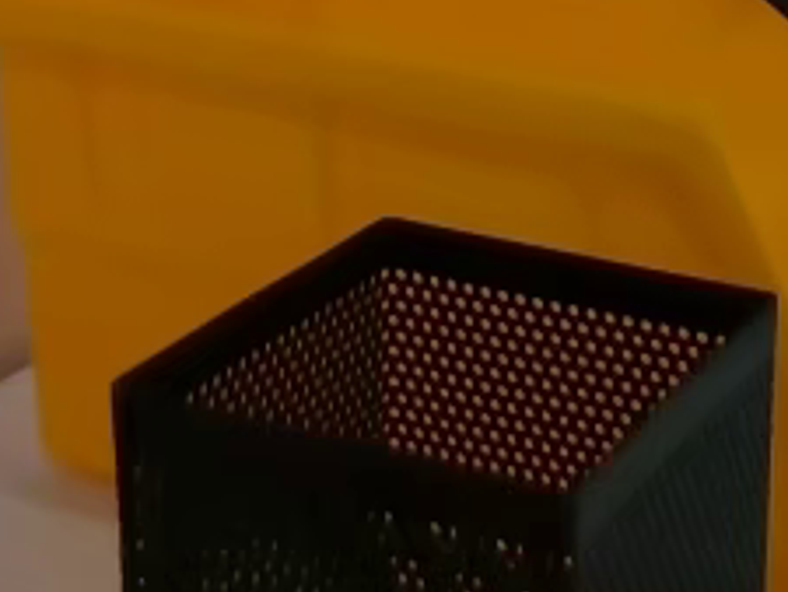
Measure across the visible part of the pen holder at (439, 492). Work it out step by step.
Real size ≈ 9.5 cm
Edges: (124, 553), (765, 553)
Size in pixels = 765 - 124 = 641 px
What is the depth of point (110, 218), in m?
0.453
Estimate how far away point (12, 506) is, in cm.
47.6
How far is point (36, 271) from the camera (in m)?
0.469
